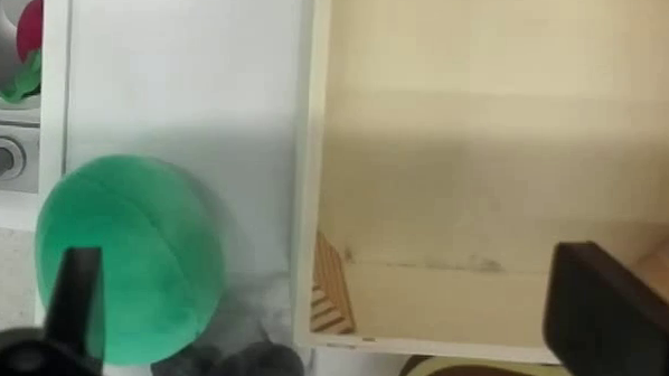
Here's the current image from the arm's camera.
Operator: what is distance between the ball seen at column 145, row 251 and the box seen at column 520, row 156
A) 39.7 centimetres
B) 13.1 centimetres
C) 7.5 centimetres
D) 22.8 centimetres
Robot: B
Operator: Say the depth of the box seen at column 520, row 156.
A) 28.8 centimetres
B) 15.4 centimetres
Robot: A
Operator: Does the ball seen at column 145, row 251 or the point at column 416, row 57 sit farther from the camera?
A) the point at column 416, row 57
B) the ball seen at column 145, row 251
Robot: A
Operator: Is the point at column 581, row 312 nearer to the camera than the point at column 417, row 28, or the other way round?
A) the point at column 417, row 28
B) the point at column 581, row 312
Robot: B
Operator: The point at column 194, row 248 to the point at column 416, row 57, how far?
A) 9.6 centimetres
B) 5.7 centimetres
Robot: A
